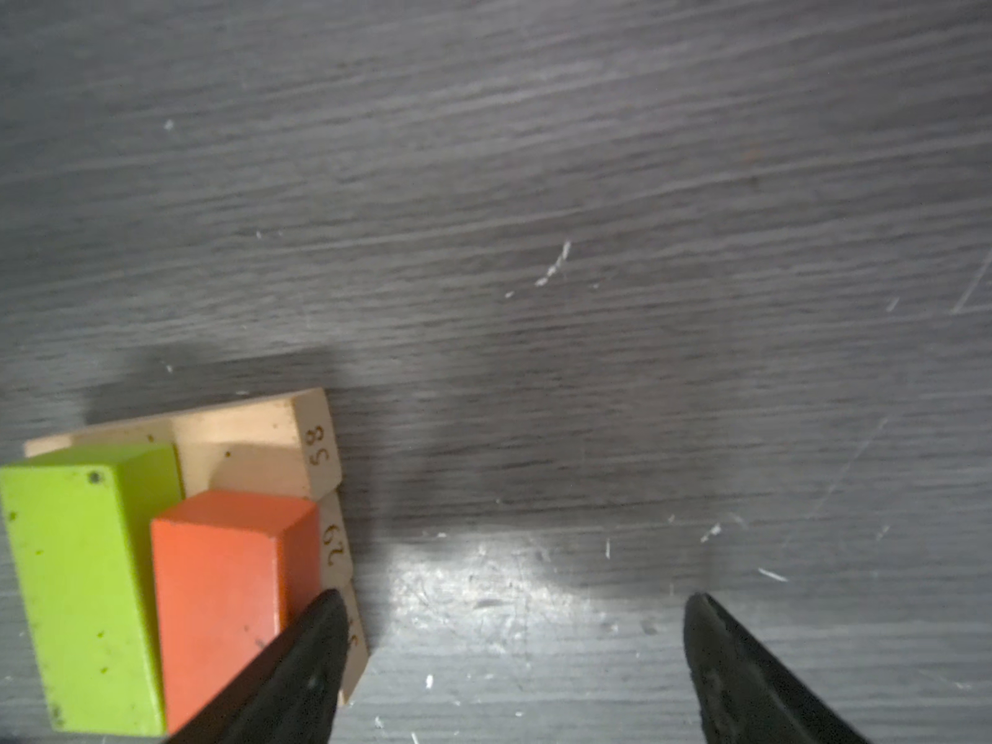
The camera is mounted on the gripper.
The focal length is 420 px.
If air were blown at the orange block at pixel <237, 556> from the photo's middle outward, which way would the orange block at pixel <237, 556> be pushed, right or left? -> Left
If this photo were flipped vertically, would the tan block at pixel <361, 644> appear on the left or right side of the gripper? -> Left
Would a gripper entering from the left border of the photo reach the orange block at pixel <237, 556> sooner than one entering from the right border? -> Yes
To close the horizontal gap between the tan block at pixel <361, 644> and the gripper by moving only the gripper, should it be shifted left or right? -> Left
